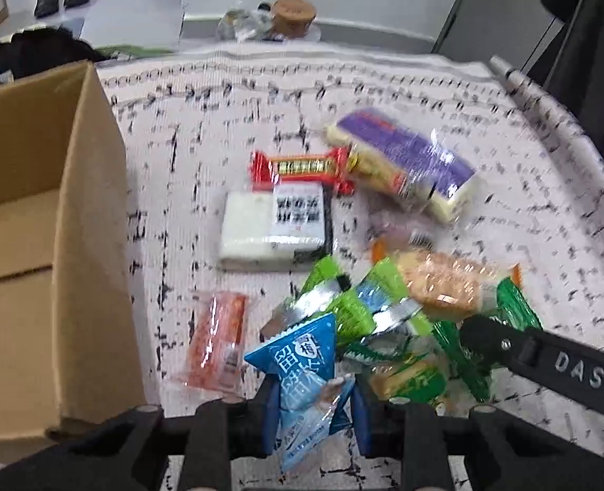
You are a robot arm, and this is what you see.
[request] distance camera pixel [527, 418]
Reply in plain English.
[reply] Measured from the camera, pixel [527, 418] is 19.4 centimeters away.
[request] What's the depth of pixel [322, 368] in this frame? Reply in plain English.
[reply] In camera coordinates, pixel [322, 368] has a depth of 13.4 centimeters.
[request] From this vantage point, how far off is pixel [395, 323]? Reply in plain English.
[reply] Pixel [395, 323] appears at a camera distance of 18.8 centimeters.
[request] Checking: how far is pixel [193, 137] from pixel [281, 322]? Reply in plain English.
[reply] Pixel [193, 137] and pixel [281, 322] sit about 16.4 centimeters from each other.
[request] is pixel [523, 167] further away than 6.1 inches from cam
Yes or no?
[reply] Yes.
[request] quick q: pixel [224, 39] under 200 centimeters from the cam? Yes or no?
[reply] Yes.
